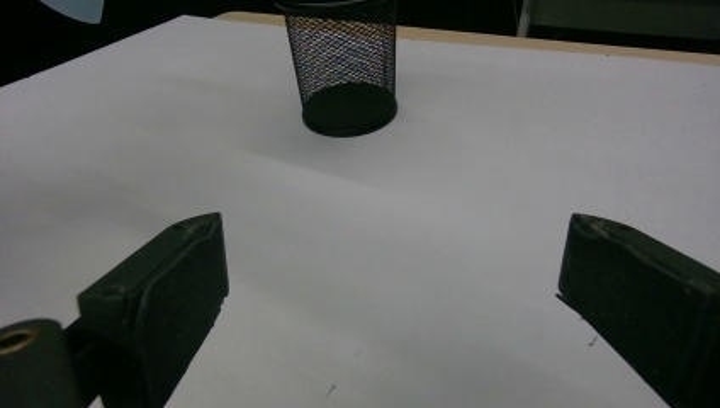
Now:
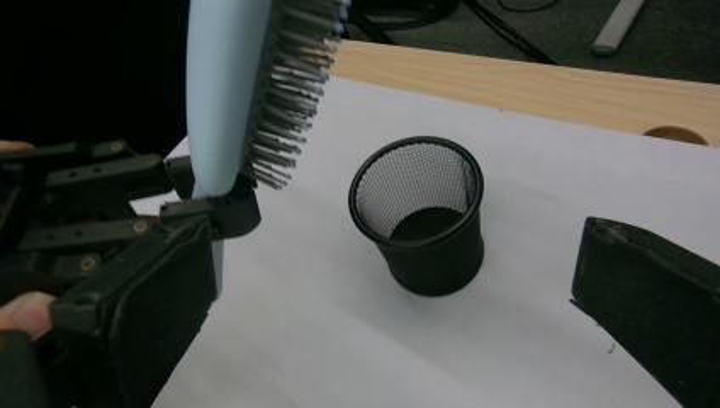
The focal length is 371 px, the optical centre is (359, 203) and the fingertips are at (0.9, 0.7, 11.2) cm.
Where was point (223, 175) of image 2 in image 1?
out of view
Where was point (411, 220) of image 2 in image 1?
[334, 92]
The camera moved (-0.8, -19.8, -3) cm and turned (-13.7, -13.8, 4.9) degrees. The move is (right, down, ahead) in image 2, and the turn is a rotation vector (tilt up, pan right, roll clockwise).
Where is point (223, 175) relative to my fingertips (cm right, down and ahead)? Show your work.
Same point in image 1: out of view, so can't triangulate
Depth: about 13.0 cm
Right of the camera = (x - centre x) * depth / focal length = (223 - 359) * 13.0 / 371 = -4.8 cm
Down from the camera = (y - centre y) * depth / focal length = (175 - 203) * 13.0 / 371 = -1.0 cm
Offset = (right, down, depth) - fingertips = (-4.8, -1.0, 13.0) - (0.9, 0.7, 11.2) = (-5.7, -1.7, 1.8) cm
Would closing now pinch that exact spot? no
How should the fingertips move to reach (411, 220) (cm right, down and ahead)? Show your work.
Same point in image 1: (334, 92)
Lens distortion: small
Without the rotation = (334, 92) rotated by (13.7, 13.8, -4.9) degrees = (412, -17)
Shift in y = -17 - 220 = -237 px
Pixels from centre = -17 - 203 = -220 px
Depth = (focal length * move down - pixels from centre * move ahead) / shift = (371 * (-19.8) - (-220) * (-3)) / (-237) = (-7345.8 - 660) / (-237) = -8005.8 / (-237) = 33.8 cm
Right of the camera = (x - centre x) * depth / focal length = (411 - 359) * 33.8 / 371 = 4.7 cm
Down from the camera = (y - centre y) * depth / focal length = (220 - 203) * 33.8 / 371 = 1.5 cm
Offset = (right, down, depth) - fingertips = (4.7, 1.5, 33.8) - (0.9, 0.7, 11.2) = (3.8, 0.8, 22.6) cm
Would closing now pinch that exact spot? no
